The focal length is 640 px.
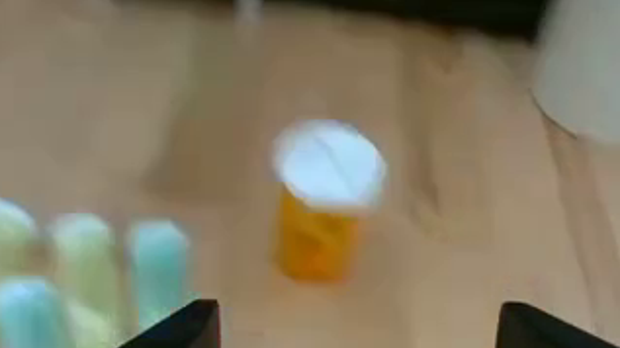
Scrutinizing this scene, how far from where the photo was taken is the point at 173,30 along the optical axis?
43.6cm

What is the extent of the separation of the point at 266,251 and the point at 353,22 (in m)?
0.224

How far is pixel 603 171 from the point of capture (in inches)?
15.76

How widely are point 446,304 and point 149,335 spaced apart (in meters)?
0.242

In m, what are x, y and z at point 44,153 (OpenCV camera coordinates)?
(-0.143, -0.011, 0.340)

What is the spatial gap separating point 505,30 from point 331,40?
0.135 meters

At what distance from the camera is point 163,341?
0.087 metres

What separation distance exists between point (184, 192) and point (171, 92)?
0.272 ft

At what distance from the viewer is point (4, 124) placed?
1.152 feet

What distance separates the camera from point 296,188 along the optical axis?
26.4 centimetres

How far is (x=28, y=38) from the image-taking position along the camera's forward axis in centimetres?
40.7

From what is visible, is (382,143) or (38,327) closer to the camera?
(38,327)

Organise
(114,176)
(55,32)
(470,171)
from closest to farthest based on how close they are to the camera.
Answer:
(114,176) → (470,171) → (55,32)

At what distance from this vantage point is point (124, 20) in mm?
435

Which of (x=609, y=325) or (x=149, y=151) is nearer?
(x=609, y=325)

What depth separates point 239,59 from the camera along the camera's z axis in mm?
424

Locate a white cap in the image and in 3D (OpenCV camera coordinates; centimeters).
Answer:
[329, 161], at (0.8, -0.5, 27.1)

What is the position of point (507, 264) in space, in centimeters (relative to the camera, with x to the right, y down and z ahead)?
(10.4, 4.8, 33.3)
